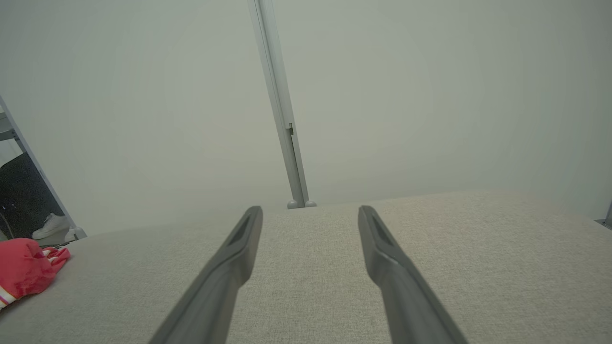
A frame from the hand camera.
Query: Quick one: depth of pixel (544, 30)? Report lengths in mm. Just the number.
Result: 528
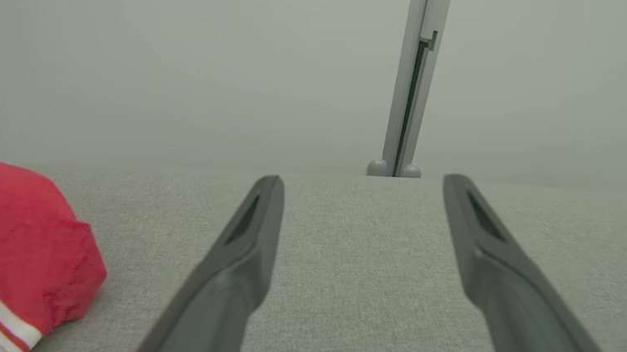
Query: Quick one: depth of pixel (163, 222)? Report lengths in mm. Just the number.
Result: 355
